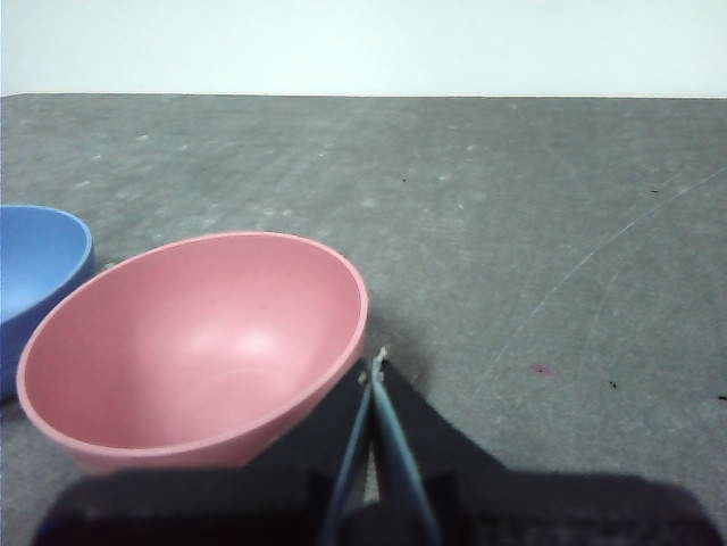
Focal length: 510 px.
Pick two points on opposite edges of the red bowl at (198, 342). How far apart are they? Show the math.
Real size ≈ 14.3 cm
Edges: (20, 356), (361, 344)
Size in pixels = sqrt((361 - 20)^2 + (356 - 344)^2) = 341 px
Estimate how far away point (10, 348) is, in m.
0.252
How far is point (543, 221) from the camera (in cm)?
42.7
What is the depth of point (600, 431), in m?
0.254
